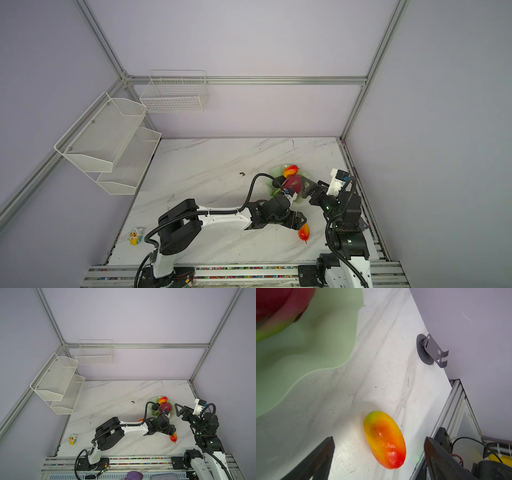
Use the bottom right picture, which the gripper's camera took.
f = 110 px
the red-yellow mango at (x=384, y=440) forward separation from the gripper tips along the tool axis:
2.9 cm
